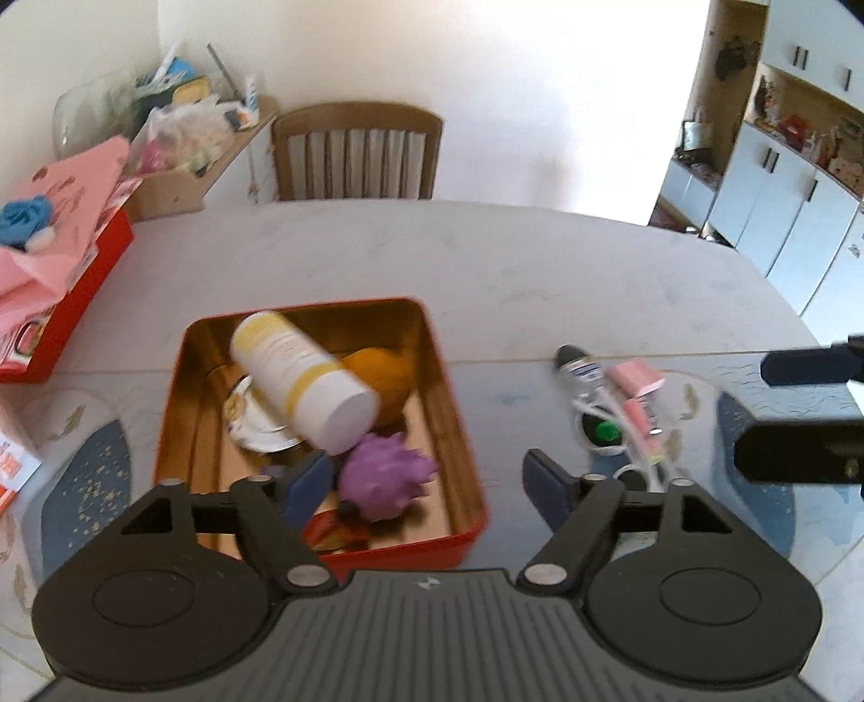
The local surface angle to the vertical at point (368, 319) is 2 degrees.
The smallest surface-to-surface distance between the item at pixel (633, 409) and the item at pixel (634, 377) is 1.0 cm.
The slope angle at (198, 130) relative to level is 65 degrees.
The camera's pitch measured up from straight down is 44 degrees.
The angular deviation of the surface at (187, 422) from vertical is 2 degrees.
